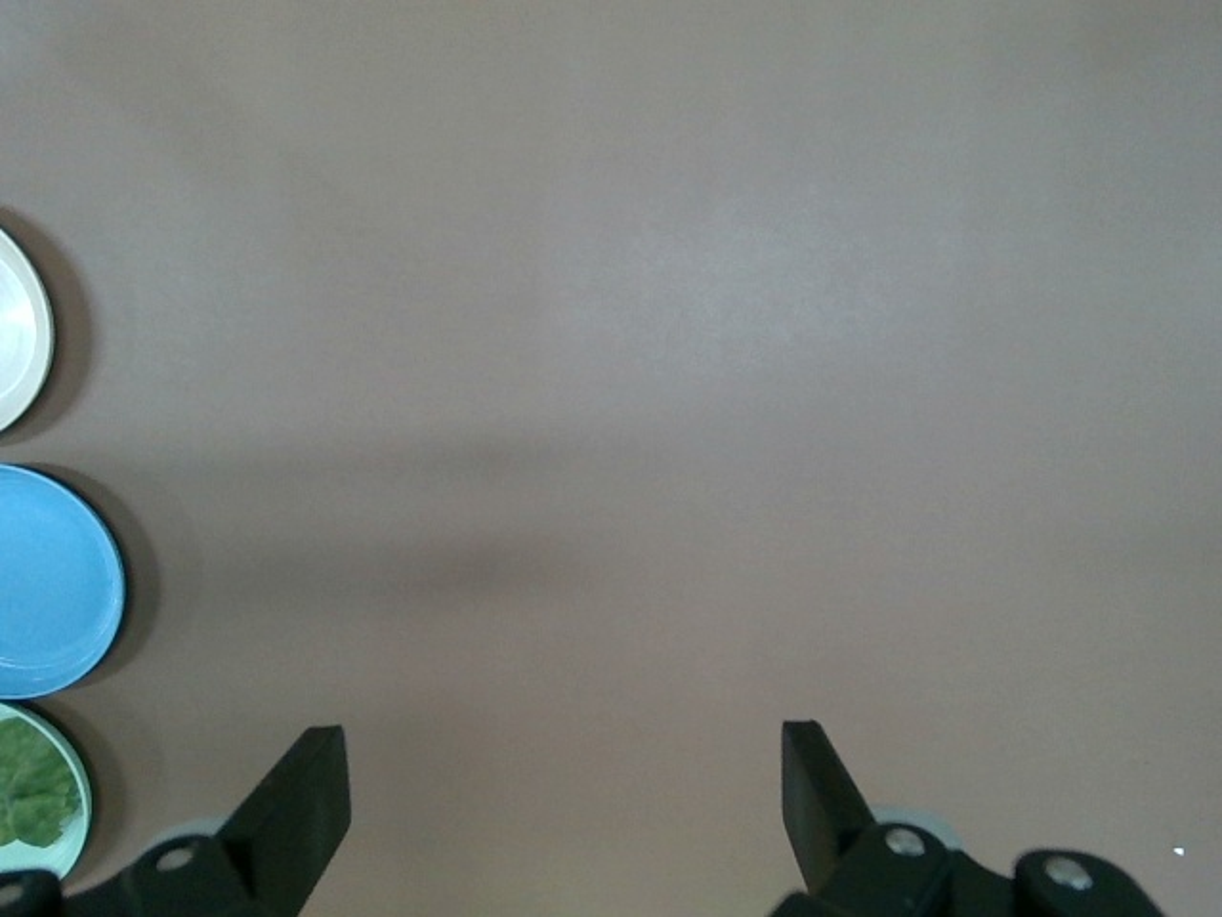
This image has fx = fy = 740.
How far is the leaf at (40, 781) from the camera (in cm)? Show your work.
True span ≈ 9.8 cm
Edge pixels: (40, 730), (40, 845)
Span in pixels = 845 − 730 = 115 px
Distance from the camera = focal length × true span ÷ span in pixels = 740 × 9.8 ÷ 115 = 63.1 cm
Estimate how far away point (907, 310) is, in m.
0.594
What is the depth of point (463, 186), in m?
0.579
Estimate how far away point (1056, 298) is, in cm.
59.3
